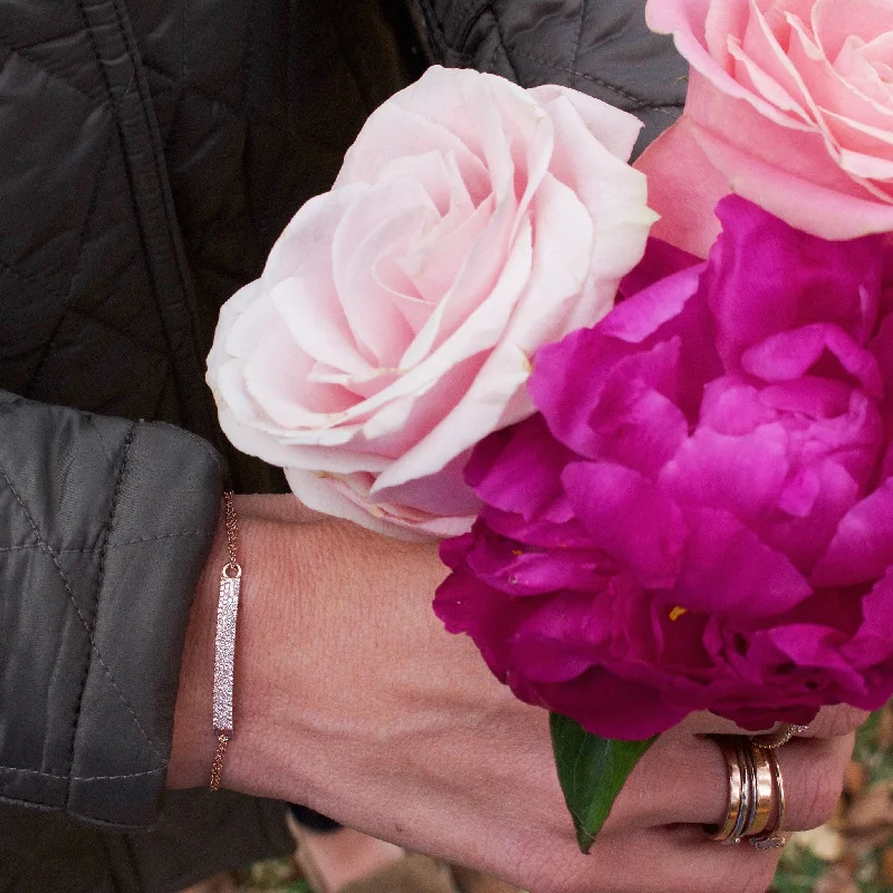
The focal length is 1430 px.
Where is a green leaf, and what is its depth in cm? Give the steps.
Position in the image: (591, 773)
Endpoints: (585, 729), (588, 851)
Apparent size = √((588 - 585)² + (851 - 729)²) = 122 px
Physical size ≈ 1.9 cm
Distance = focal length × physical size / apparent size = 1430 × 1.9 / 122 = 22.3 cm
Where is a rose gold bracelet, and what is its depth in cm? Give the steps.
Position in the image: (226, 644)
Endpoints: (217, 789), (230, 492)
Apparent size = √((230 - 217)² + (789 - 492)²) = 297 px
Physical size ≈ 6.1 cm
Distance = focal length × physical size / apparent size = 1430 × 6.1 / 297 = 29.4 cm
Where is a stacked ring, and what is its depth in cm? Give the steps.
Position in the image: (751, 795)
Endpoints: (746, 737), (757, 848)
Apparent size = √((757 - 746)² + (848 - 737)²) = 112 px
Physical size ≈ 2.3 cm
Distance = focal length × physical size / apparent size = 1430 × 2.3 / 112 = 29.4 cm
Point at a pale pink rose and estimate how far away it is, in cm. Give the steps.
Position in the image: (429, 293)
Endpoints: (288, 477), (583, 95)
Apparent size = √((583 - 288)² + (477 - 95)²) = 483 px
Physical size ≈ 7.5 cm
Distance = focal length × physical size / apparent size = 1430 × 7.5 / 483 = 22.2 cm
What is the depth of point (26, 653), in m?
0.277
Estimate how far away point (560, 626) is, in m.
0.206
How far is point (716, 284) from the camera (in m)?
0.205
